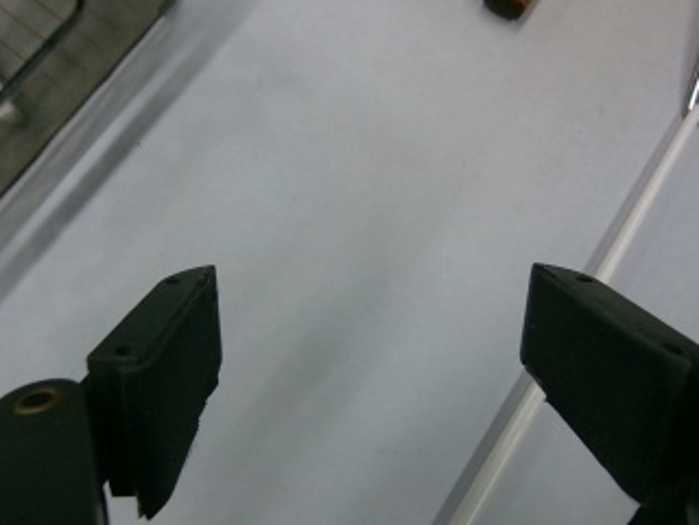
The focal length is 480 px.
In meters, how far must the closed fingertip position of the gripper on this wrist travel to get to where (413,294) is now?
0.06

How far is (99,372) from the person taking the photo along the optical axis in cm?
6.4

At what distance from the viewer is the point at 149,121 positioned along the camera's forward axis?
0.570ft

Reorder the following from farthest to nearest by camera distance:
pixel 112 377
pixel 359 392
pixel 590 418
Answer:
pixel 359 392 → pixel 590 418 → pixel 112 377

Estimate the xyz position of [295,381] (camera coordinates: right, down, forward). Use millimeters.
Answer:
(-18, 41, 162)

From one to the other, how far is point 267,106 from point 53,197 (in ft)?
0.28

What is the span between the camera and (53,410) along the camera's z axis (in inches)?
2.39

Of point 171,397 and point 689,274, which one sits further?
point 689,274

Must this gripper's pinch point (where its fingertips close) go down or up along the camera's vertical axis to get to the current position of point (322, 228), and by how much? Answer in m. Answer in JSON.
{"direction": "up", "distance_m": 0.020}

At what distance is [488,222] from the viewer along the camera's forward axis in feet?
0.56

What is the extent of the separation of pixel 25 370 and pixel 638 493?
18.0 centimetres

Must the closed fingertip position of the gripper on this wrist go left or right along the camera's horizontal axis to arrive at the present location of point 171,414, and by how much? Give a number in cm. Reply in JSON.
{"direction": "left", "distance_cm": 3.3}

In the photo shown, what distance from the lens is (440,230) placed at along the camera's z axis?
0.558 feet

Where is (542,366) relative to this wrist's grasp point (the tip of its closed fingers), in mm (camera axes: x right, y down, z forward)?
(33, 13, -17)

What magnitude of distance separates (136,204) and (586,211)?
0.16 m

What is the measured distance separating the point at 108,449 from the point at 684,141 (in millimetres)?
204

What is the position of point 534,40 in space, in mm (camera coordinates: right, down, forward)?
(70, -84, 180)

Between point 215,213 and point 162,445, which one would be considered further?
point 215,213

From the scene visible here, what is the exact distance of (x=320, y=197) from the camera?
171 mm

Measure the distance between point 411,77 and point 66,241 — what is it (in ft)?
0.46

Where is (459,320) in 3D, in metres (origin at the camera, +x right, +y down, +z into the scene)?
(0.038, 0.020, 0.166)

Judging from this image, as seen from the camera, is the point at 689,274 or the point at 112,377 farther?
the point at 689,274

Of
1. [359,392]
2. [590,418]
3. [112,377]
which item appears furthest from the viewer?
[359,392]

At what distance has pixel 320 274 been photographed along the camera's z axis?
16.7 cm

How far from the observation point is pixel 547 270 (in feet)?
0.31

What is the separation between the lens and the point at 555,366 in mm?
93

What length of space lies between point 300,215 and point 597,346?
0.367 feet
